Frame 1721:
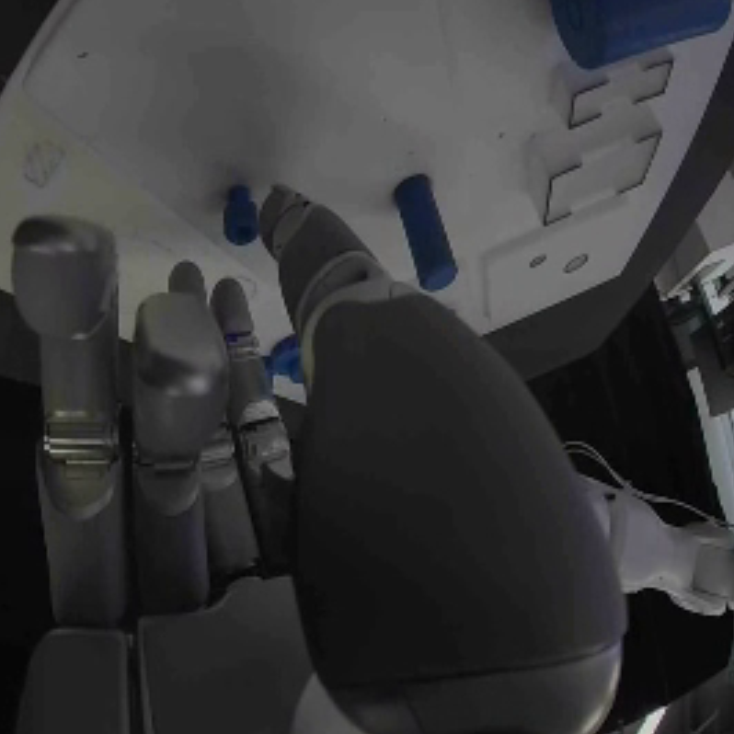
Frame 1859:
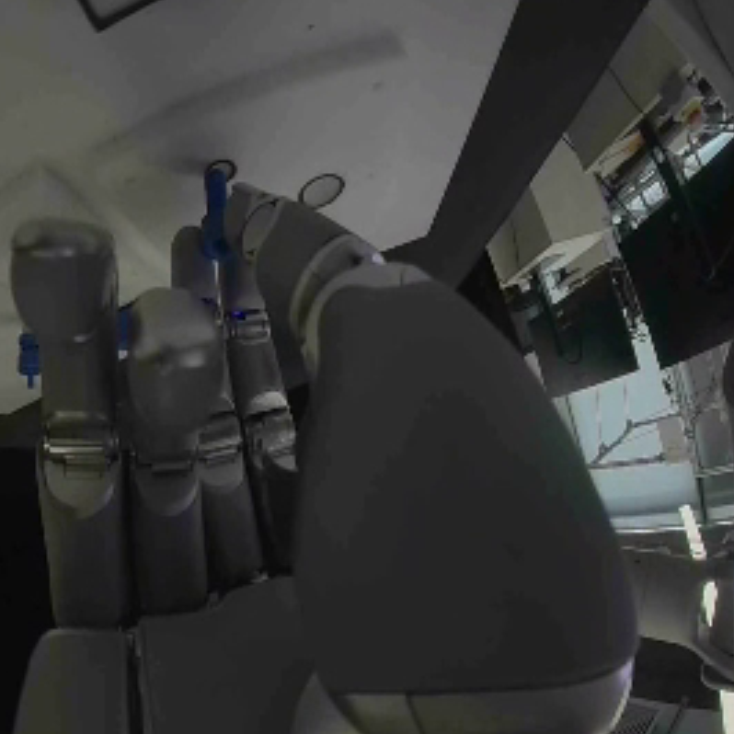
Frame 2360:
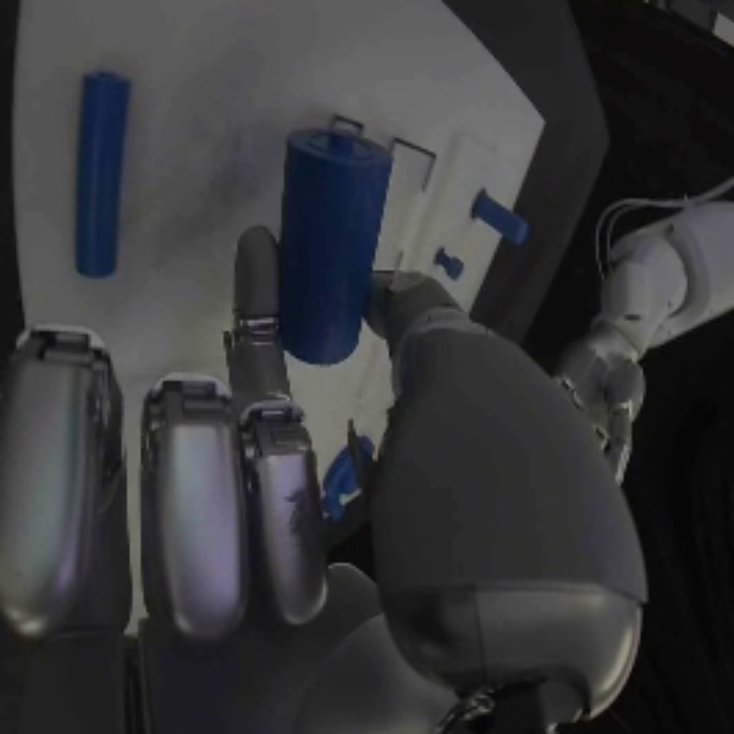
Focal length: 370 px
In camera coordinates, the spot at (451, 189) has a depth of 9.6 inches.
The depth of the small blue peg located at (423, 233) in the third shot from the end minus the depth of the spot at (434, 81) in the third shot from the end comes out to 1.2 inches.
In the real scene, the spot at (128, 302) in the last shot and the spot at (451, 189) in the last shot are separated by 8.2 inches, point to point.
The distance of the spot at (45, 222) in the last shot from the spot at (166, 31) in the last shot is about 2.5 inches.
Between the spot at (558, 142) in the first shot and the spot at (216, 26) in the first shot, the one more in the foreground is the spot at (216, 26) in the first shot.
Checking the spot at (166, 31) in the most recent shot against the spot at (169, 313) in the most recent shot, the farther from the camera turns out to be the spot at (169, 313) in the most recent shot.
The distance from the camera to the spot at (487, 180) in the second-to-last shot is 9.4 inches.
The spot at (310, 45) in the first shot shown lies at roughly 3.5 inches from the camera.
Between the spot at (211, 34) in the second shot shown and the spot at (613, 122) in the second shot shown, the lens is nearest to the spot at (211, 34) in the second shot shown.
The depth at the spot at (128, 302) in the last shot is 4.9 inches.
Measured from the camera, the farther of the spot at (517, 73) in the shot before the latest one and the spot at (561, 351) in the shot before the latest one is the spot at (561, 351) in the shot before the latest one.
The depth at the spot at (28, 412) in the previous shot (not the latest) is 10.1 inches.
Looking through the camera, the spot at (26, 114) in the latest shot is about 2.7 inches away.
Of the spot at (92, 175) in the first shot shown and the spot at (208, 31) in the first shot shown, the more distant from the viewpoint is the spot at (92, 175) in the first shot shown.
